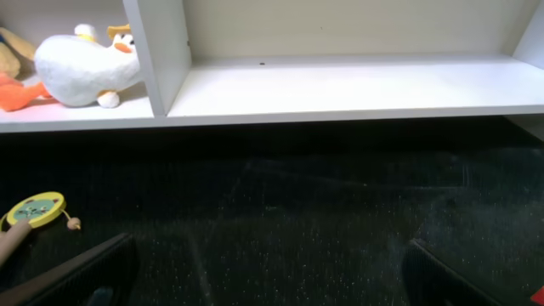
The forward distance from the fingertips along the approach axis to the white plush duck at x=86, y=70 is 21.6 cm.
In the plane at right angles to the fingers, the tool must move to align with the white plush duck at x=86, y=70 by 19.4 cm to the left and 1.6 cm up.
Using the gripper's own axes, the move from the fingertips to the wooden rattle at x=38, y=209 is 24.9 cm to the left, 11.5 cm down and 15.3 cm forward.
